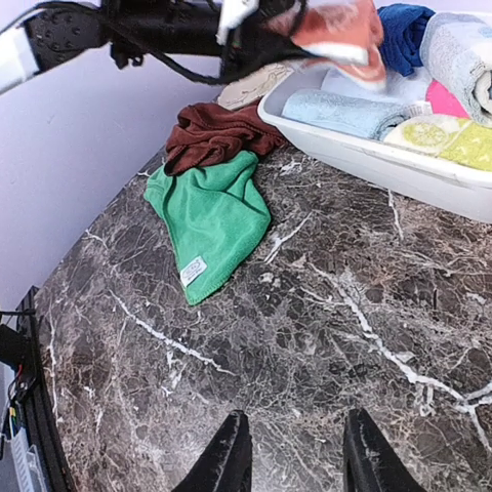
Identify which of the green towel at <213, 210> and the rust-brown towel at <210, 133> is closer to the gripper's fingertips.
green towel
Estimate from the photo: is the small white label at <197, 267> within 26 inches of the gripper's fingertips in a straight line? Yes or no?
yes
